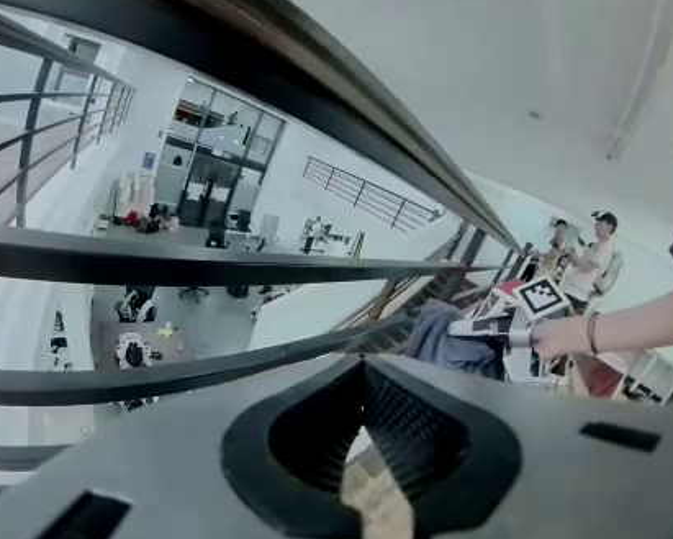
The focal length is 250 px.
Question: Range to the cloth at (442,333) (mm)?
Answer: approx. 414 mm

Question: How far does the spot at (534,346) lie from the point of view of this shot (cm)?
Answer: approx. 30 cm

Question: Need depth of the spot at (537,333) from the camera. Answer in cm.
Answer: approx. 30 cm

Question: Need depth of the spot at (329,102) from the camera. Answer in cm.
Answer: approx. 22 cm

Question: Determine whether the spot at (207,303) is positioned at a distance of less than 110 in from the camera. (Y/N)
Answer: N

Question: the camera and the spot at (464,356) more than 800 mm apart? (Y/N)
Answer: N

